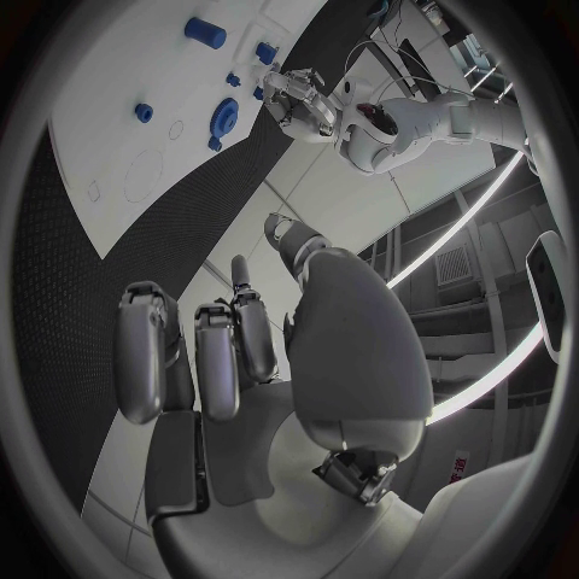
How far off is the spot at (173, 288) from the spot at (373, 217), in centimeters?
161.1
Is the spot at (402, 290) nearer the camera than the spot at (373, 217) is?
no
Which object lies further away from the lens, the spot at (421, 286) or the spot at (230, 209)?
spot at (421, 286)
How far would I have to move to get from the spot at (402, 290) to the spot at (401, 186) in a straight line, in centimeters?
164.5
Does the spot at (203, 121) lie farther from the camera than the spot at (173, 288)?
no
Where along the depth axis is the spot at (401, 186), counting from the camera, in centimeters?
116.9
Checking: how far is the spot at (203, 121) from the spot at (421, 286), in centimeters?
310.1
